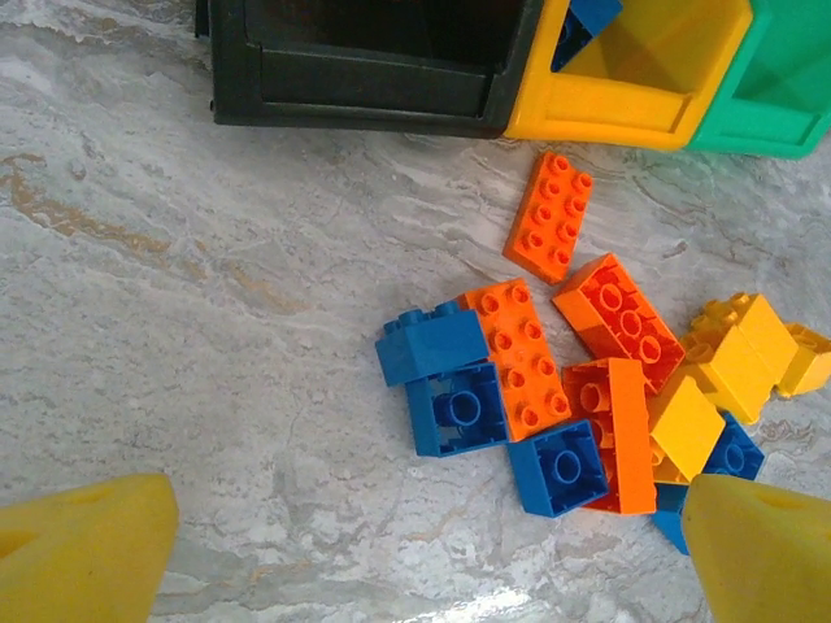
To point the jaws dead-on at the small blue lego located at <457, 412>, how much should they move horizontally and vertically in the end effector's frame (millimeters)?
Right by 12 mm, down by 48 mm.
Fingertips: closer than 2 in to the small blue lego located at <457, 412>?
No.
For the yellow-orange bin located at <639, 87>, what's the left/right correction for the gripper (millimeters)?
Right by 102 mm.
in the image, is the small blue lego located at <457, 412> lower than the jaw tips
No.
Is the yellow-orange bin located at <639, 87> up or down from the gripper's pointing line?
Up.
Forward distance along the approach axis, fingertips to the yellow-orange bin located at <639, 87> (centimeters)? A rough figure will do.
20 cm.
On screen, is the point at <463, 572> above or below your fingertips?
Below.
